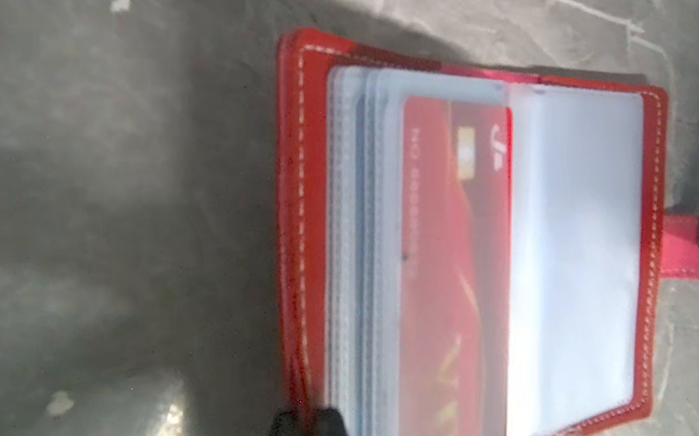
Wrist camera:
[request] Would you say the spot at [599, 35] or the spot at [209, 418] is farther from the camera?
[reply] The spot at [599, 35].
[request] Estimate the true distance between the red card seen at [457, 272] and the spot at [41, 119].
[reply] ~0.088 m.
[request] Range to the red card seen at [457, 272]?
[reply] ~0.120 m.
